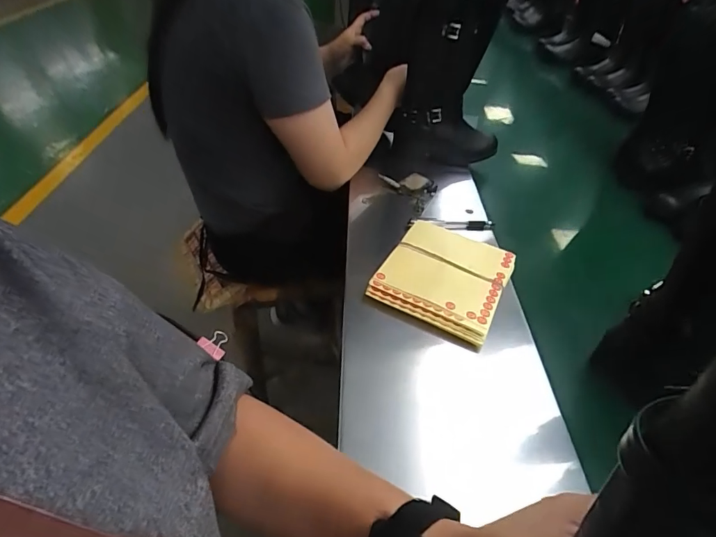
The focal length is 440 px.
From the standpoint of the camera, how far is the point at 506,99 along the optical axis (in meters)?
1.999

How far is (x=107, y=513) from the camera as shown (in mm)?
188

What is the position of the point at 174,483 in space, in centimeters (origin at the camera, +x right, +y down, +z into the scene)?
(-9.3, 11.0, 22.4)

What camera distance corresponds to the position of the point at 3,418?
0.559 feet

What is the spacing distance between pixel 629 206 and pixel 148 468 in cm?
103.0

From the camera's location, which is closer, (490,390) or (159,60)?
(159,60)

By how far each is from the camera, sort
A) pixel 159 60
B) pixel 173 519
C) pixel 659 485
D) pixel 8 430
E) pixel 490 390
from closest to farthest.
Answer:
pixel 659 485 < pixel 8 430 < pixel 173 519 < pixel 159 60 < pixel 490 390

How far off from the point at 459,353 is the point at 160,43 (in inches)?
34.03

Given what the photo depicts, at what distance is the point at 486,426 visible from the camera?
102.5 cm

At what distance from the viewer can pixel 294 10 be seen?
1.887ft

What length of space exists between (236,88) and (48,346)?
1.778 ft

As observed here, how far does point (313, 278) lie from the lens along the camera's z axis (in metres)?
0.870

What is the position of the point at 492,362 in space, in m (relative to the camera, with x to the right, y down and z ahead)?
(0.317, 0.222, 1.029)

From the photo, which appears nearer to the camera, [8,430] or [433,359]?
[8,430]

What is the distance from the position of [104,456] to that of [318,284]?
687 millimetres

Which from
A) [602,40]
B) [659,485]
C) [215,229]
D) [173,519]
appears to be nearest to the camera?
[659,485]

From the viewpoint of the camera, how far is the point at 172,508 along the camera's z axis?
0.215 m

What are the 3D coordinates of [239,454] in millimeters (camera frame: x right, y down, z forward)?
(-85, 134, 315)

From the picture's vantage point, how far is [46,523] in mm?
162

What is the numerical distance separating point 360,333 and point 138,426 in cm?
96.1

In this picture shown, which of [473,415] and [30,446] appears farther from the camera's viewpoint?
[473,415]

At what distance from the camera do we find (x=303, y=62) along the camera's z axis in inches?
25.22

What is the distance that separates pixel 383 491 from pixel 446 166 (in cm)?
74.5
